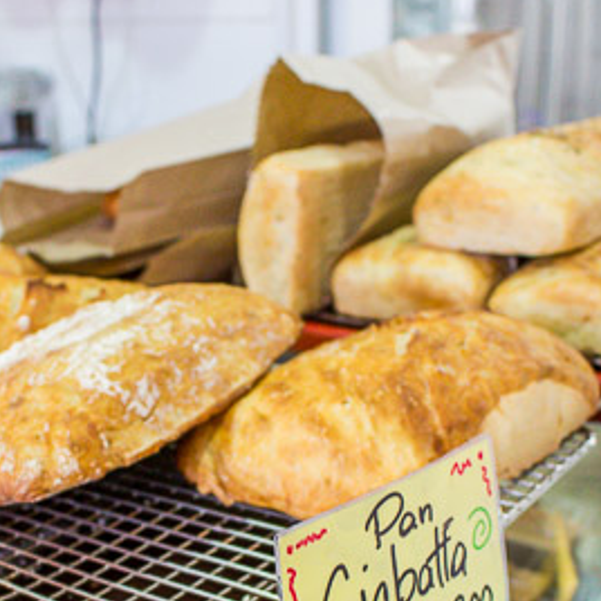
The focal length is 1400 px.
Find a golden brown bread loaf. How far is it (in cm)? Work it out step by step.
Position in the image: (393, 411)
Edges: (178, 460), (586, 362)
Apparent size = √((586 − 178)² + (460 − 362)²) = 420 px
Actual size ≈ 22.1 cm
Depth = focal length × actual size ÷ apparent size = 1400 × 22.1 ÷ 420 = 73.7 cm
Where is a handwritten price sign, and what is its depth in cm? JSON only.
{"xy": [389, 588], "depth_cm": 58.1}
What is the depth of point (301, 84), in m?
0.998
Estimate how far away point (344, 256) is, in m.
1.005
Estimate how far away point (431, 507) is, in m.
0.596
